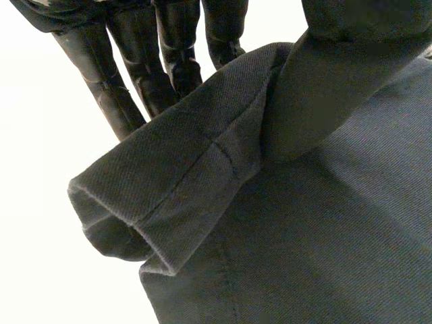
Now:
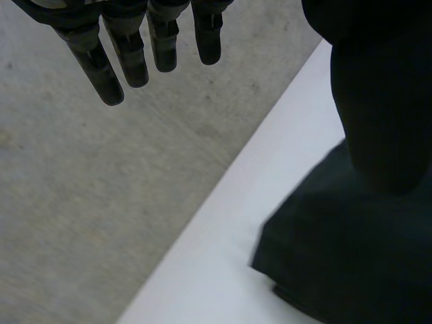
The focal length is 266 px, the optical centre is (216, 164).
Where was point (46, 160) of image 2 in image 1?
out of view
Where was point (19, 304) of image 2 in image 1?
out of view
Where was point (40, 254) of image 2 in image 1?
out of view
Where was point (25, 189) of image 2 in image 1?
out of view
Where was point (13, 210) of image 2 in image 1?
out of view
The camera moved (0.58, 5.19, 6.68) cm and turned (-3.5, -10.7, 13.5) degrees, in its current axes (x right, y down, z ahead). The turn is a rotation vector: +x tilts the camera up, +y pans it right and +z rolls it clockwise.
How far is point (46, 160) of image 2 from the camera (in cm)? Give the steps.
In image 1: out of view, so can't triangulate
Estimated depth ≈ 53.5 cm
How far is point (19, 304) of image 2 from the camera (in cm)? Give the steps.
In image 1: out of view, so can't triangulate
Estimated depth ≈ 51.7 cm
